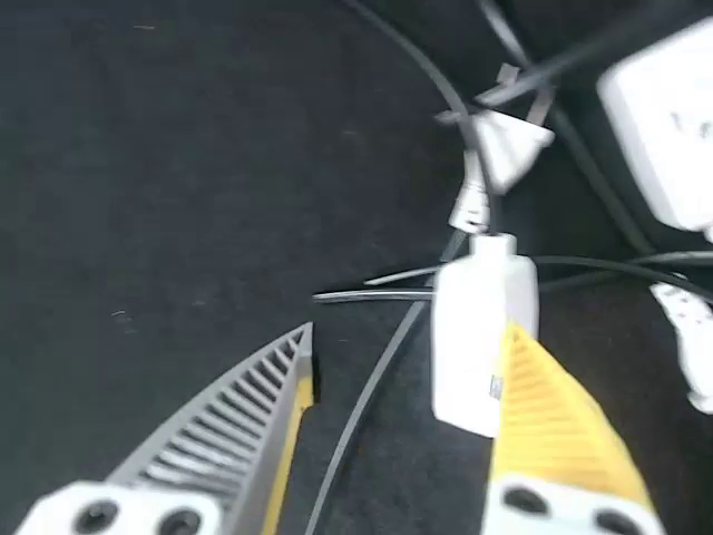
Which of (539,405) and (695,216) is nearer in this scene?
(539,405)

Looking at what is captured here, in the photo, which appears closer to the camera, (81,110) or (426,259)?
(426,259)

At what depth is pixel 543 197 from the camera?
6.60 inches

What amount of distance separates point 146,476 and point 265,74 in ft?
0.490

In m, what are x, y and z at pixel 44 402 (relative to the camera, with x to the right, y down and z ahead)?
(-0.135, 0.064, 0.229)

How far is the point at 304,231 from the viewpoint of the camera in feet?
0.623

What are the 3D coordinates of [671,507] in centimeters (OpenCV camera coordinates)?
(10.6, 8.0, 16.4)

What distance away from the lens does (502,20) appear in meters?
0.166

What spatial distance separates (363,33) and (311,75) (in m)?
0.023

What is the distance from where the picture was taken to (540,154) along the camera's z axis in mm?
167

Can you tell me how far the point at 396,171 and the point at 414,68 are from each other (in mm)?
35

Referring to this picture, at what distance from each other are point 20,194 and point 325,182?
14.0 centimetres

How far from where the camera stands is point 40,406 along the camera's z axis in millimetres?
230

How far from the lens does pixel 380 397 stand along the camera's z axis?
187mm

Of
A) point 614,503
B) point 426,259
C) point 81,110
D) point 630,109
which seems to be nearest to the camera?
point 614,503

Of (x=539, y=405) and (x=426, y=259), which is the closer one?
(x=539, y=405)

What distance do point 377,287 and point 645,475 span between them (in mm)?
107

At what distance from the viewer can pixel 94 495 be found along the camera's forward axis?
0.072 metres

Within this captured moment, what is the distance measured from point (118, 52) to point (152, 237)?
0.246 feet

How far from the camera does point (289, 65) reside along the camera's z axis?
0.186 metres

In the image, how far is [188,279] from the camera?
204mm

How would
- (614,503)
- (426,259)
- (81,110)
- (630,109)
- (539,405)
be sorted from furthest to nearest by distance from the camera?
(81,110) → (426,259) → (630,109) → (539,405) → (614,503)

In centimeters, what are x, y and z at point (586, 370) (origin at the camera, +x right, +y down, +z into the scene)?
(8.0, 3.6, 16.8)
